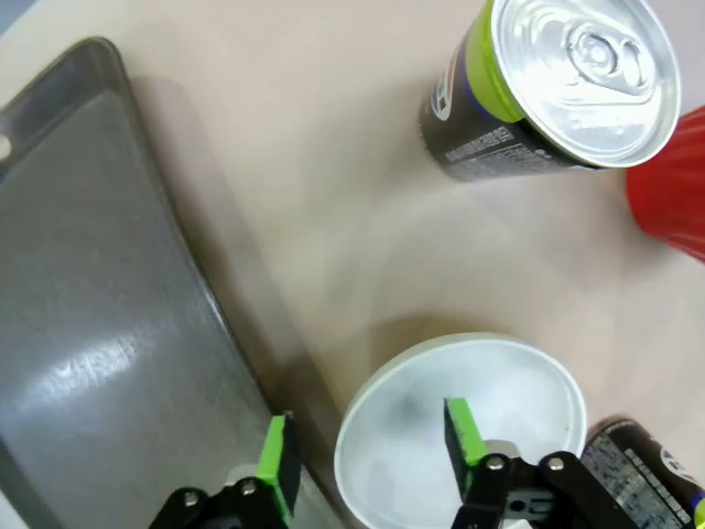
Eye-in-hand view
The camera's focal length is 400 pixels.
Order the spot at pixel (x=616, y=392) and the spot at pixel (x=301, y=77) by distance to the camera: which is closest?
The spot at pixel (x=301, y=77).
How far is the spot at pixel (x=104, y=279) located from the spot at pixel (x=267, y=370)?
9.5 cm.
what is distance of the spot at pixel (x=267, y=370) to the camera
19.0 cm.
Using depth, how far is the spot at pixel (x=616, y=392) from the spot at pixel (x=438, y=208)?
17.9 cm.
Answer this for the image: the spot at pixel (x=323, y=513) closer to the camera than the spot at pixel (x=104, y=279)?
No.
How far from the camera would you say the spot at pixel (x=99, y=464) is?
19.7 cm.
